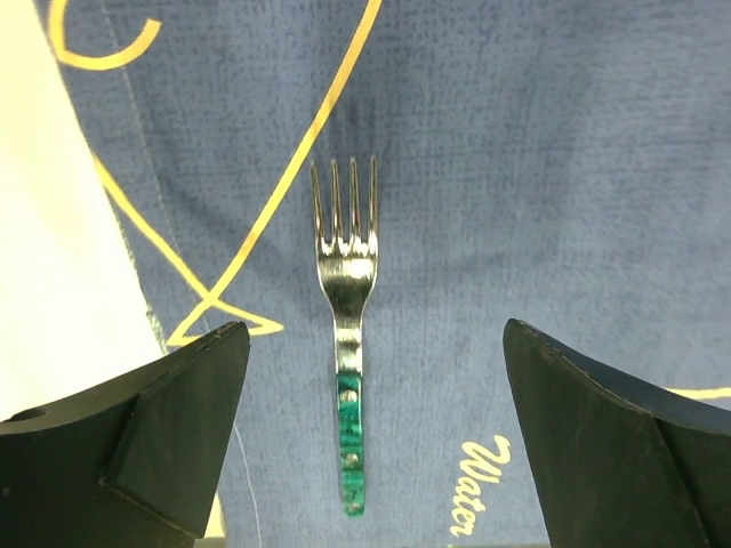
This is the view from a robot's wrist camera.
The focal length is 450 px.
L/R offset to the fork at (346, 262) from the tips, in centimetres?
left by 1.1 centimetres
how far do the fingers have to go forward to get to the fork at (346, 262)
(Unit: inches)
~1.4 inches
